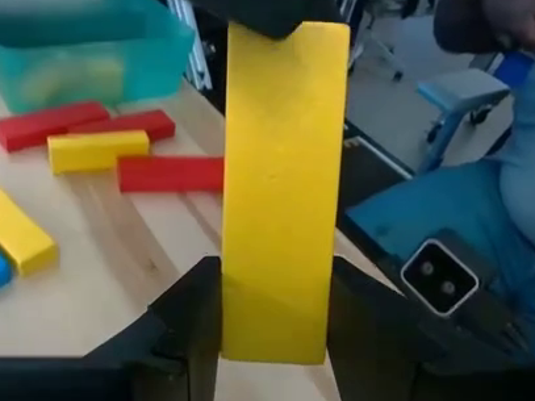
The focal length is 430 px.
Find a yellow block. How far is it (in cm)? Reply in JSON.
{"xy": [284, 184], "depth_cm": 8.8}
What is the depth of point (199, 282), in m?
0.09
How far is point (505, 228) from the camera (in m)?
0.72
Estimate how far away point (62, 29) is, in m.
0.45
